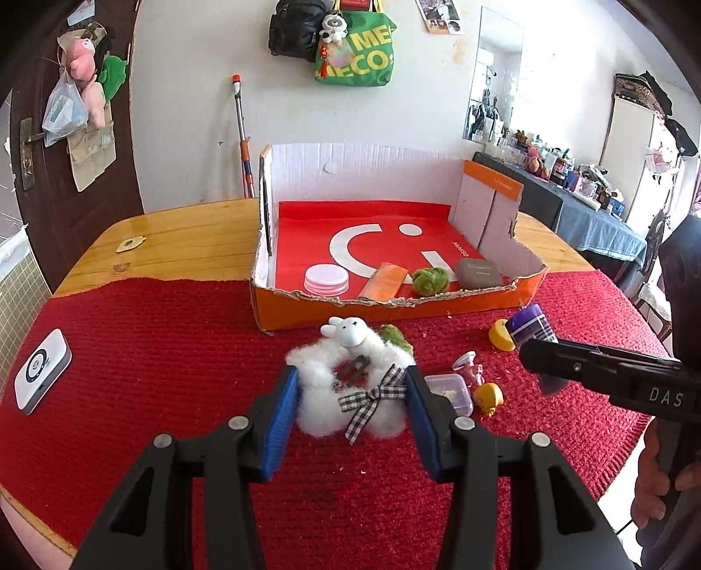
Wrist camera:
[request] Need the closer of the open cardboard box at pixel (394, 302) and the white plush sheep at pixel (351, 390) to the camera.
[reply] the white plush sheep
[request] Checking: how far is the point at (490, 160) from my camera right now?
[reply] 106.3 centimetres
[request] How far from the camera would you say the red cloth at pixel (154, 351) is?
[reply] 17.3 centimetres
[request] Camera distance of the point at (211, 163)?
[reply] 106.3 centimetres
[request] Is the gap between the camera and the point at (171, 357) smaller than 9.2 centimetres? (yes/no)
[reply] no
